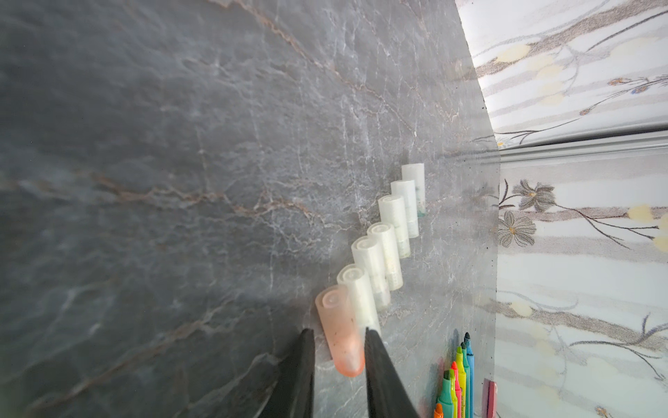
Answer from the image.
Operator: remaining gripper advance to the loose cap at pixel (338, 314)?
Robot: 0.9cm
